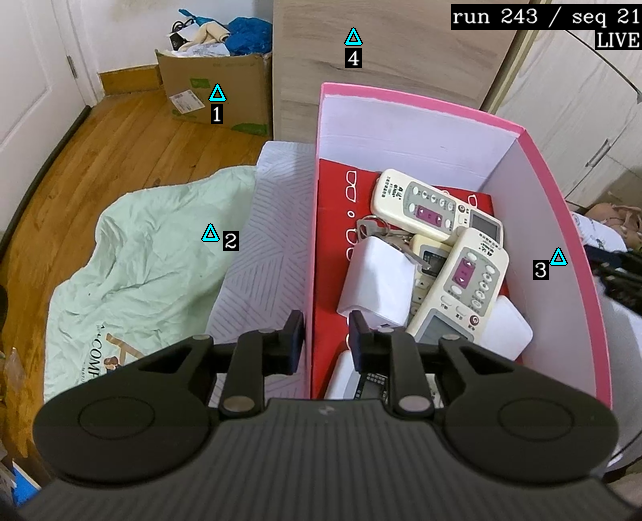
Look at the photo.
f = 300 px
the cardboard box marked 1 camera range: 68.4cm
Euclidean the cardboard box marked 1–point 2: 38.7cm
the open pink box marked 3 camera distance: 19.2cm
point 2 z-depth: 62.6cm
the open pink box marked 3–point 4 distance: 49.9cm
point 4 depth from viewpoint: 45.4cm
